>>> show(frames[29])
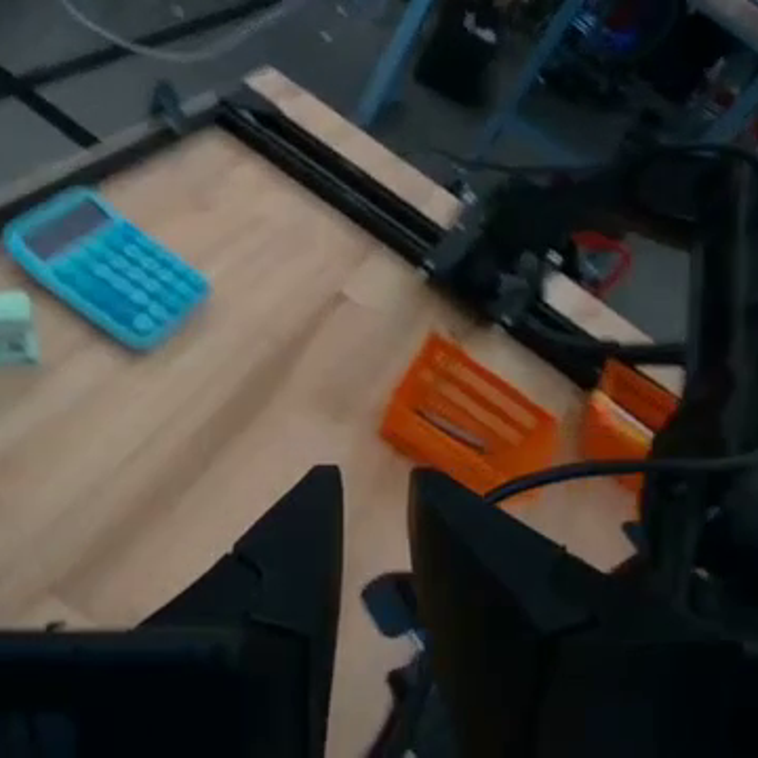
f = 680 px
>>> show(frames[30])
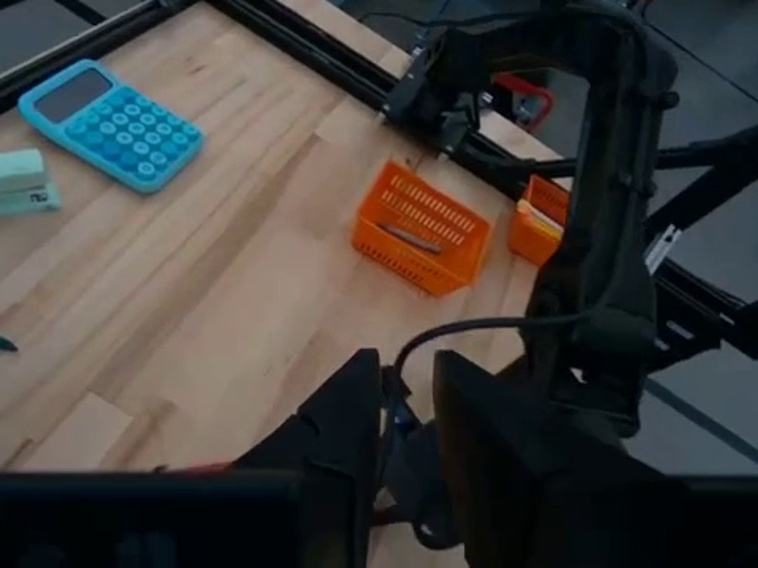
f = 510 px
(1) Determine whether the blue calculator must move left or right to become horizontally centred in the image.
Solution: Right.
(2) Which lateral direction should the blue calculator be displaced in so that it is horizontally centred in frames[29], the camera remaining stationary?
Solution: Right.
